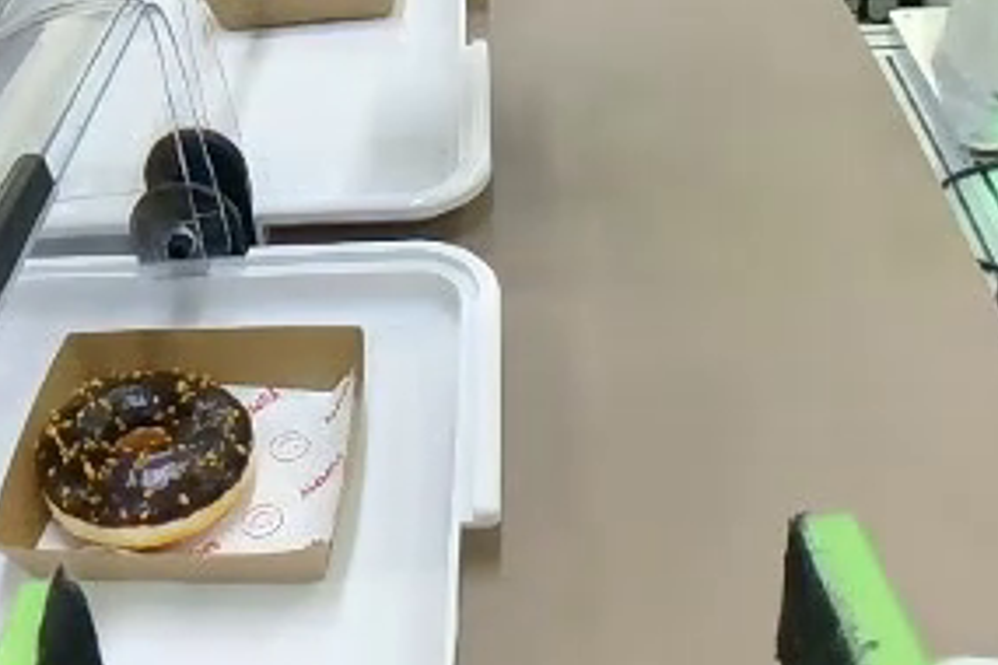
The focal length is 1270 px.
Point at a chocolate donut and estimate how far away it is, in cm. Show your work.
Pixel: (141, 456)
Edge pixels: (36, 460), (250, 460)
Span in the image = 250 − 36 = 214 px
Physical span ≈ 9.0 cm
Depth = focal length × physical span / span in the image = 1270 × 9.0 / 214 = 53.4 cm
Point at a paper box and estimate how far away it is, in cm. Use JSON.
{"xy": [306, 362], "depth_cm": 57.1}
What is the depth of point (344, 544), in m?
0.497
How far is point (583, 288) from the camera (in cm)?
61.9
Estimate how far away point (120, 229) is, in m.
0.672
